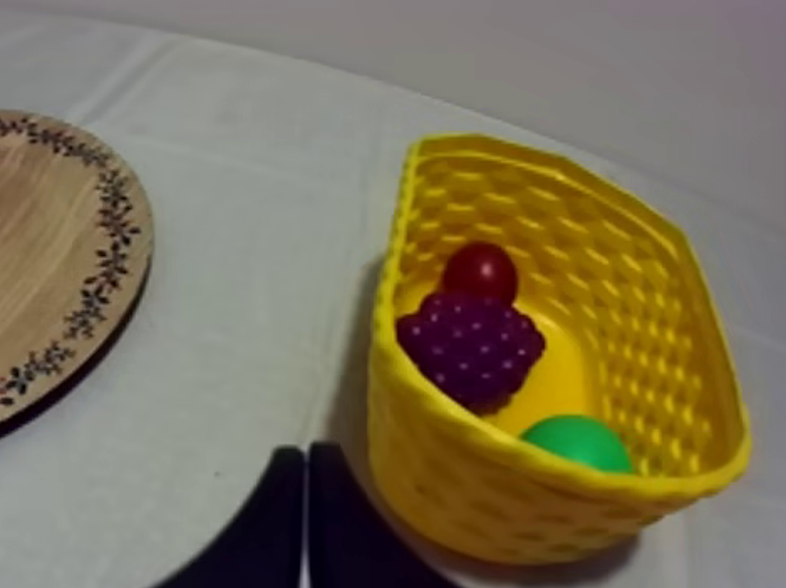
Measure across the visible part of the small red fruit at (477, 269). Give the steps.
Real size ~ 4.2 cm
Endpoints: (447, 263), (516, 277)
Apparent size = sqrt((516 - 447)**2 + (277 - 263)**2) = 70 px
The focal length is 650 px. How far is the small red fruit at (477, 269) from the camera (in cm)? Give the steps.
Depth = focal length * real size / apparent size = 650 * 4.2 / 70 = 39.0 cm
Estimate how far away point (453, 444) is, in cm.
21.8
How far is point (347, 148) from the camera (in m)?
0.502
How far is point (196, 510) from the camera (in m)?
0.274
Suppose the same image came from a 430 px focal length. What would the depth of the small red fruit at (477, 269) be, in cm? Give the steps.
Depth = focal length * real size / apparent size = 430 * 4.2 / 70 = 25.8 cm
